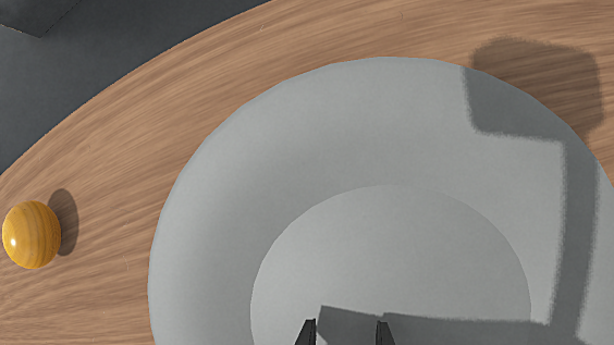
What lateral offset do the fingertips have to make up to be aligned with the plate at column 403, row 243 in cm? Positive means right. Answer: +2.2
Given the gripper's current pointing direction, how far ahead of the fingertips is the ball at column 32, row 234 in cm? Answer: 1.2
Check the distance from my fingertips to the surface at column 563, row 137. Report lengths in cm. Answer: 11.4
What's the remaining forward stroke to the plate at column 403, row 243 in cm? Answer: 1.7
